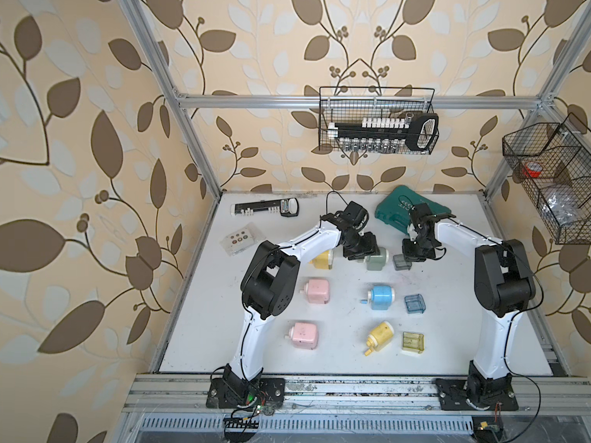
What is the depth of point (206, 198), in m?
1.186
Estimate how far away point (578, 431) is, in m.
0.710
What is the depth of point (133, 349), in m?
0.767
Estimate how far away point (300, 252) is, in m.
0.585
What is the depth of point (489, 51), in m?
0.826
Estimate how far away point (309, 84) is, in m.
0.906
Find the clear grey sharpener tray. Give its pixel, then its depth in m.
(400, 265), 1.000 m
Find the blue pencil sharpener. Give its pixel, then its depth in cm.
(379, 297), 85.0 cm
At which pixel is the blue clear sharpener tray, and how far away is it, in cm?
(415, 304), 92.0 cm
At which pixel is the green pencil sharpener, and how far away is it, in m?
(375, 263), 0.956 m
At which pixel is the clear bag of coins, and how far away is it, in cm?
(249, 235), 105.8 cm
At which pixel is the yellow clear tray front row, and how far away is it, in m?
(411, 342), 0.845 m
